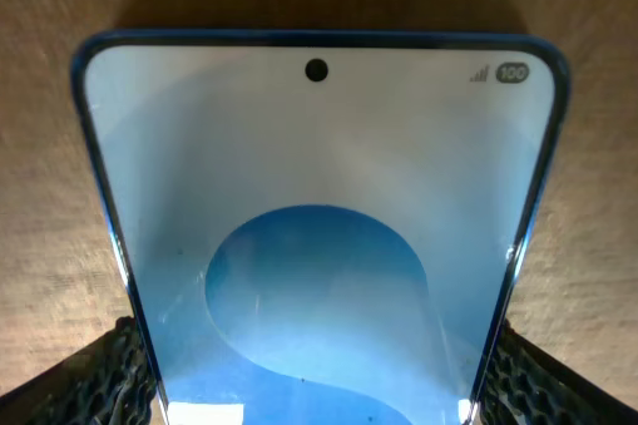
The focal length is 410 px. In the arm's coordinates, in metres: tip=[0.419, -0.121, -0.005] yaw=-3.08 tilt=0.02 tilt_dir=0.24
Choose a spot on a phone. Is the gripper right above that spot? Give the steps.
Phone: pixel (321, 159)
Where the gripper would land: (322, 344)
Offset right in the image ~ 0.000 m
Offset up in the image ~ 0.049 m
Image right, in the arm's axes = (cos(yaw), sin(yaw)) = (cos(-3.08), sin(-3.08)) = (-0.998, -0.062)
Image up, in the arm's axes = (-sin(yaw), cos(yaw)) = (0.062, -0.998)
Move = offset right * image right + offset up * image up = 0.000 * (-0.998, -0.062) + 0.049 * (0.062, -0.998) = (0.003, -0.049) m
Target = tip + move = (0.419, -0.121) + (0.003, -0.049) = (0.422, -0.170) m
Length of the move = sqrt(0.003**2 + (-0.049)**2) = 0.049 m
Lined up (within 0.02 m)? 0.049 >= 0.02, so no
